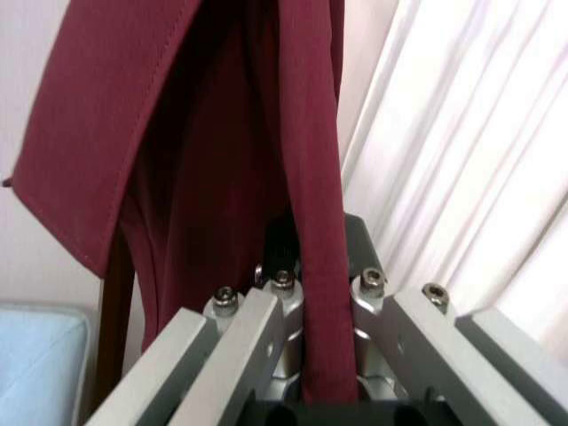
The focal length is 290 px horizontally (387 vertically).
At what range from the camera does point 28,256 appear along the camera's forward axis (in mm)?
478

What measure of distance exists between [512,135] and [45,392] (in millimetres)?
690

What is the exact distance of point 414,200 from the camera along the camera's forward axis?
0.434 m

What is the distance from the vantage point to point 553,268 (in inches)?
13.06

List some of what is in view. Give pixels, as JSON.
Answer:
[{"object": "dark red garment", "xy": [223, 134]}]

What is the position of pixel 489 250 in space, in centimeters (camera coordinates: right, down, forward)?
(26.4, 3.4, 36.3)

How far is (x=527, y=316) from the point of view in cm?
33.9

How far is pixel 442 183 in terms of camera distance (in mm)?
406

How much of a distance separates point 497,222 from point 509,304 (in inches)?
2.99

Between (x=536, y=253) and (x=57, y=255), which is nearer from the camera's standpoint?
(x=536, y=253)

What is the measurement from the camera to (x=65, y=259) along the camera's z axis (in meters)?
0.502

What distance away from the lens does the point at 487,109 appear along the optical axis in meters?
0.372

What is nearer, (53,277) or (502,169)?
(502,169)

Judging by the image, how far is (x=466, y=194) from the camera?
1.257 ft

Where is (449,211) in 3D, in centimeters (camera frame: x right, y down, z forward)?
(23.3, -0.3, 39.7)

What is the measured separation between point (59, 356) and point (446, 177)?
24.59 inches

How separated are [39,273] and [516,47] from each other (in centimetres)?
77.1
